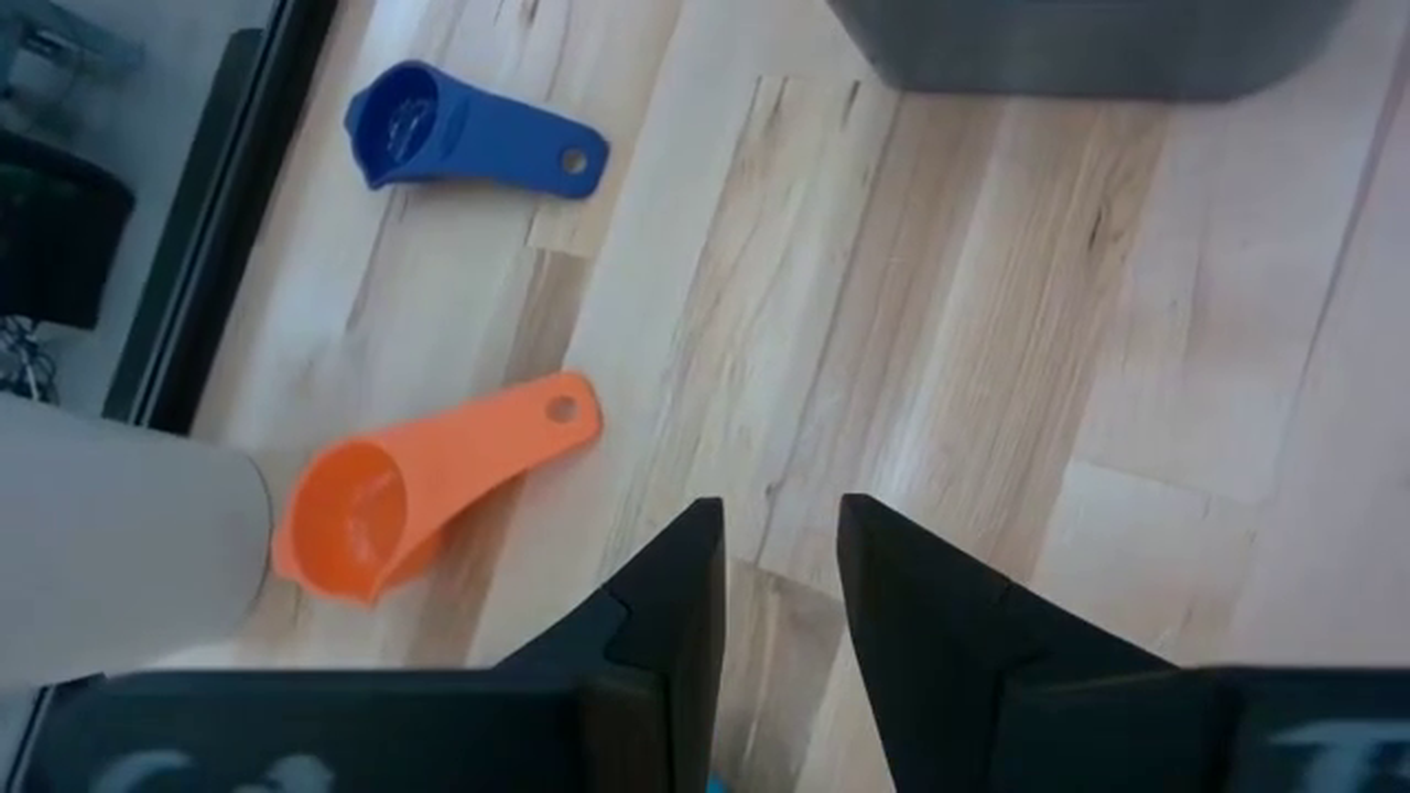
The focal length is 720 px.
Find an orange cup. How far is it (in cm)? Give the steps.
Position in the image: (360, 551)
Opposite edges: (286, 577), (546, 377)
Size in pixels = sqrt((546 - 286)**2 + (577 - 377)**2) = 328 px
True size ~ 12.6 cm
Distance = focal length * true size / size in pixels = 720 * 12.6 / 328 = 27.7 cm
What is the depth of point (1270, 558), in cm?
16.8
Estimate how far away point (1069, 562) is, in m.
0.19
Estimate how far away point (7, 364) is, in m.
2.17
